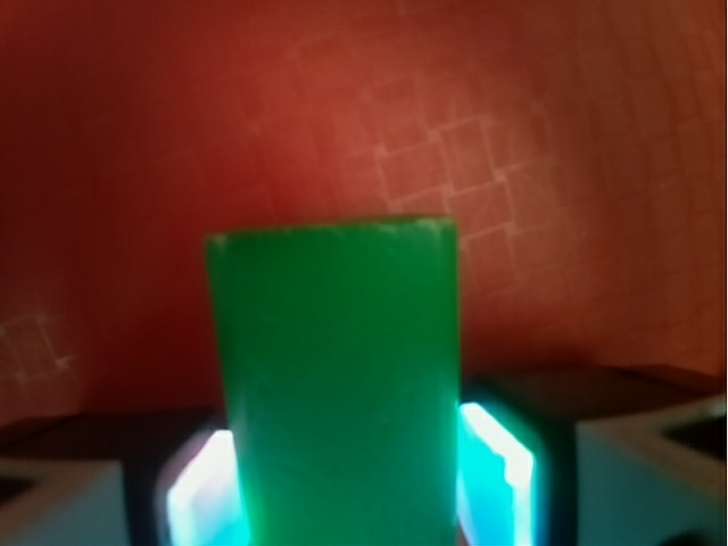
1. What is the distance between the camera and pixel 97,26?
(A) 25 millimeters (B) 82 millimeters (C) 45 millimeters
C
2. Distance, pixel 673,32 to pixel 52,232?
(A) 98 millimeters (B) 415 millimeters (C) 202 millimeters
A
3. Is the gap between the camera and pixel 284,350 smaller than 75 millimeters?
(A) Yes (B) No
A
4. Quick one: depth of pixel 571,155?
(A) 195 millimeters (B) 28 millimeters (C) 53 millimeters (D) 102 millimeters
C
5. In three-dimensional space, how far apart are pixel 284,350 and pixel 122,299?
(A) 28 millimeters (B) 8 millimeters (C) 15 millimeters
A
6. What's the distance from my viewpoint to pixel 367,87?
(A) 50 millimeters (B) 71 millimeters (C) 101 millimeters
A
